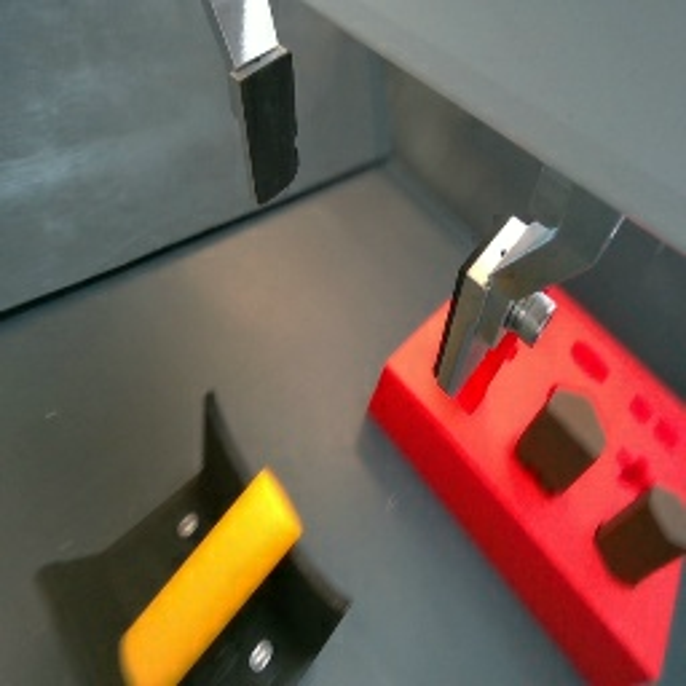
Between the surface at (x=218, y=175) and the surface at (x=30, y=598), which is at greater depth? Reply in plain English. The surface at (x=218, y=175) sits farther back.
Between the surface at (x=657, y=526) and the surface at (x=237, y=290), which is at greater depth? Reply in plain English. The surface at (x=237, y=290) sits farther back.
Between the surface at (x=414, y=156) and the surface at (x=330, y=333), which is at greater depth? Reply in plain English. The surface at (x=414, y=156) sits farther back.
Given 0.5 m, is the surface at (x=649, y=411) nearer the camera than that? Yes
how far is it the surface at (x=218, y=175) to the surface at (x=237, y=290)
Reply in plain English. ~0.098 m
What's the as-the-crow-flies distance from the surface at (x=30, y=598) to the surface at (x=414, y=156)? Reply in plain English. Straight line: 0.541 m.
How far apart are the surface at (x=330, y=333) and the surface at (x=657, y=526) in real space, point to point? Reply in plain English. Roughly 0.266 m.
